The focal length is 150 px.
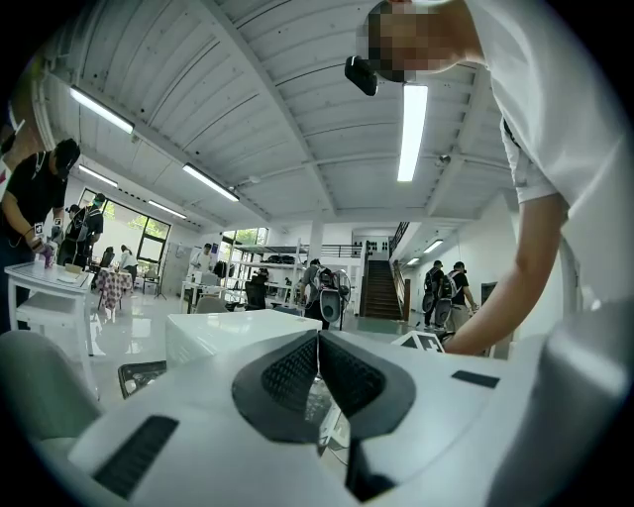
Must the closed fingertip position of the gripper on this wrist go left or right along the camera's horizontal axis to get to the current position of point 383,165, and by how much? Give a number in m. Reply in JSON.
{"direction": "right", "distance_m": 1.043}

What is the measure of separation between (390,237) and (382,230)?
352 millimetres

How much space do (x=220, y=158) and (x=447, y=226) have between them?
5.270 meters

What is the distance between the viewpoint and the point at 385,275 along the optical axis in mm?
4631

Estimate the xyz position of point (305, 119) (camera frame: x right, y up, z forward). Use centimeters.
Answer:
(-11.7, 165.0, 143.0)

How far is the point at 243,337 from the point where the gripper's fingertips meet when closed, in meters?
0.275

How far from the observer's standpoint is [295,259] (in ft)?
9.713

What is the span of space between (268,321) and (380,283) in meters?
4.801

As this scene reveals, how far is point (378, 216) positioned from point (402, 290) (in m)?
2.751

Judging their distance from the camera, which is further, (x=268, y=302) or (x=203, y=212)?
(x=203, y=212)

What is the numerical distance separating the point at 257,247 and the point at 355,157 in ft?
9.255

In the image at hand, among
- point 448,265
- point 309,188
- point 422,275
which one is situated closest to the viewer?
point 309,188

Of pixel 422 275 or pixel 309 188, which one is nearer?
pixel 309 188

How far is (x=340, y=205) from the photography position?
327.4 cm

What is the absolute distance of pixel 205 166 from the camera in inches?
86.86

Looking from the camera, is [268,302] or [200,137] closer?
[200,137]

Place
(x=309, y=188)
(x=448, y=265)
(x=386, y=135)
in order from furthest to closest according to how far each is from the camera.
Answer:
1. (x=448, y=265)
2. (x=309, y=188)
3. (x=386, y=135)

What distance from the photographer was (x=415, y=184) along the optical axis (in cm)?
218.7

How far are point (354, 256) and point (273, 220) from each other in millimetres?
2764

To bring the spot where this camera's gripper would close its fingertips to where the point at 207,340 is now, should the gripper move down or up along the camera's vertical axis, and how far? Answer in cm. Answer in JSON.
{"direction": "down", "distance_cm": 10.7}

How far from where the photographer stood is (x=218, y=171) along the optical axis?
7.766ft

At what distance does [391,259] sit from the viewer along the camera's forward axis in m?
4.639

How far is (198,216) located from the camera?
13.651 ft

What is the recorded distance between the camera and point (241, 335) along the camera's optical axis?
0.294 meters

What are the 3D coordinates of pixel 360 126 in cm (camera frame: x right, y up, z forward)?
(53.9, 156.7, 143.0)

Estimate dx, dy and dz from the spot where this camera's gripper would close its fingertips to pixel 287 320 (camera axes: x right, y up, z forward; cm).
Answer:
(-10.6, -17.6, 39.2)

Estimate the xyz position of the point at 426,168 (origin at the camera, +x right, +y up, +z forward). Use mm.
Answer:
(1712, 1345, 1800)
